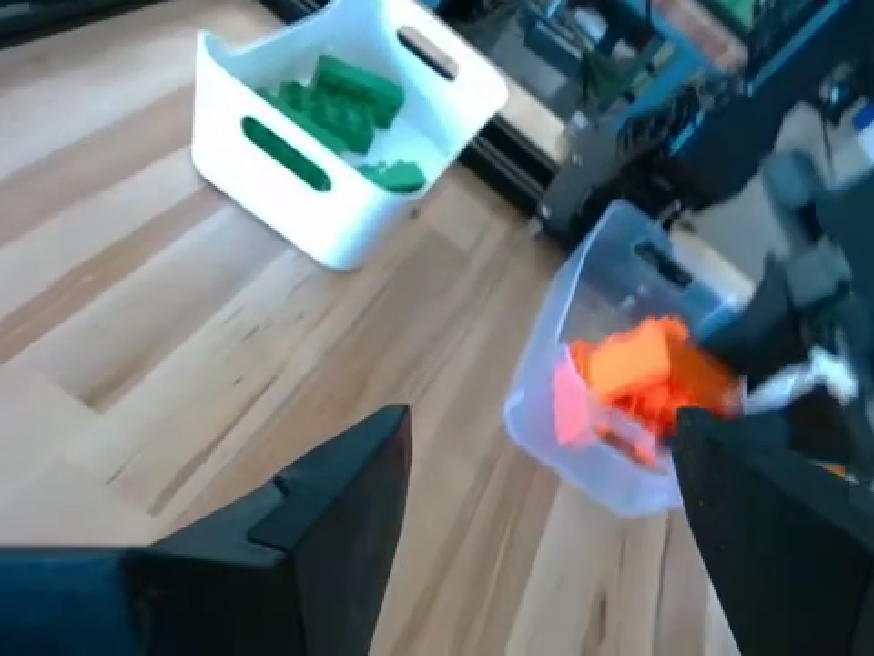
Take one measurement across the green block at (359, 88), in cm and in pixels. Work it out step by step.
Actual size ≈ 6.5 cm
Edges: (318, 65), (398, 111)
Size in pixels = √((398 − 318)² + (111 − 65)²) = 92 px
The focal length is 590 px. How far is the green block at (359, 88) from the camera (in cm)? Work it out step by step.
Depth = focal length × actual size / size in pixels = 590 × 6.5 / 92 = 41.7 cm
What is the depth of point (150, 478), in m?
0.26
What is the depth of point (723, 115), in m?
0.42
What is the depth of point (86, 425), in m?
0.25
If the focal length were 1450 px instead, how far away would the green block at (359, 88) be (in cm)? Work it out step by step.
Depth = focal length × actual size / size in pixels = 1450 × 6.5 / 92 = 102.4 cm
